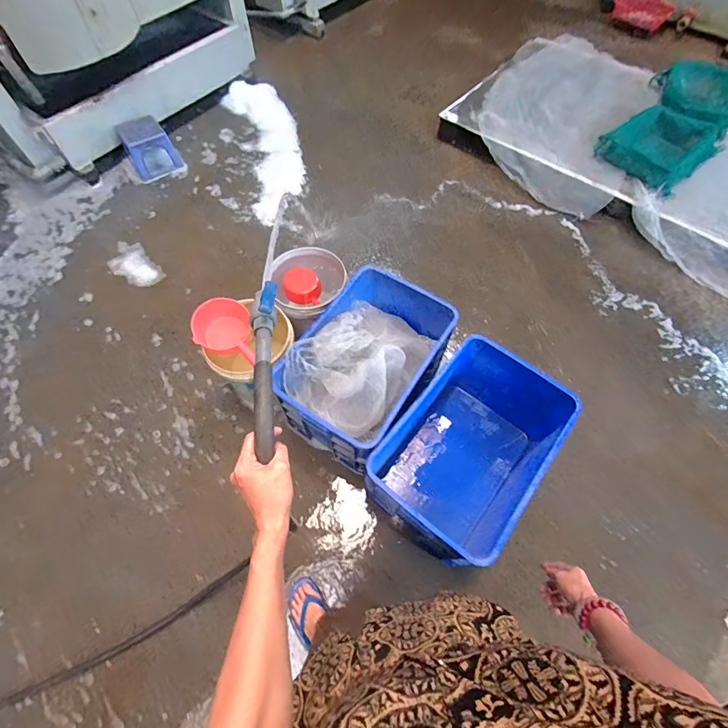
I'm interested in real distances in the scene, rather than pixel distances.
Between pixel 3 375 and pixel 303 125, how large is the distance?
6.725 feet

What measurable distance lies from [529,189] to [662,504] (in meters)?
1.603

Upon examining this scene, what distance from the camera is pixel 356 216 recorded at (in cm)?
198.9

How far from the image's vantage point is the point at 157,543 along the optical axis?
1316 millimetres

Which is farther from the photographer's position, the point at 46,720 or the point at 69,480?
the point at 69,480

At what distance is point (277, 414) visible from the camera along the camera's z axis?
1.466m

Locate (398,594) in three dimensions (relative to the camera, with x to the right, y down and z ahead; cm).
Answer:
(11.6, 77.6, 126.0)

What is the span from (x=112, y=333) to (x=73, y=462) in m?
0.591

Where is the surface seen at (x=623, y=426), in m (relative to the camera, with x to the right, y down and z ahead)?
(1.022, 0.246, 1.473)

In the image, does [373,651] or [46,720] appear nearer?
[373,651]

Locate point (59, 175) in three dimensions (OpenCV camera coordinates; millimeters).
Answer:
(-1679, -1036, 2060)

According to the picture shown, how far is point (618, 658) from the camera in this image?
1.621 ft

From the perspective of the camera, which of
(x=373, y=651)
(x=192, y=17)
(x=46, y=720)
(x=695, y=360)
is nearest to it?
(x=373, y=651)

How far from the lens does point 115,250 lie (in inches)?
76.66

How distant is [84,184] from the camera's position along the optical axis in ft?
6.892

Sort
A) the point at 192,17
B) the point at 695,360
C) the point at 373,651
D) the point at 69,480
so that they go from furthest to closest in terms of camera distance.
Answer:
the point at 192,17 → the point at 695,360 → the point at 69,480 → the point at 373,651

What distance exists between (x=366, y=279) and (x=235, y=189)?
1247 millimetres

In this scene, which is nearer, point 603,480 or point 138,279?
point 603,480

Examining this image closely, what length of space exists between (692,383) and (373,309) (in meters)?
1.395

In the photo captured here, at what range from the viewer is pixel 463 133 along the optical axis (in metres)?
2.116

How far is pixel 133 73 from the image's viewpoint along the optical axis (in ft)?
6.567

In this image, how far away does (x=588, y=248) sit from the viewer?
1.943 metres

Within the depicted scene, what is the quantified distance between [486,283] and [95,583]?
196.8 cm
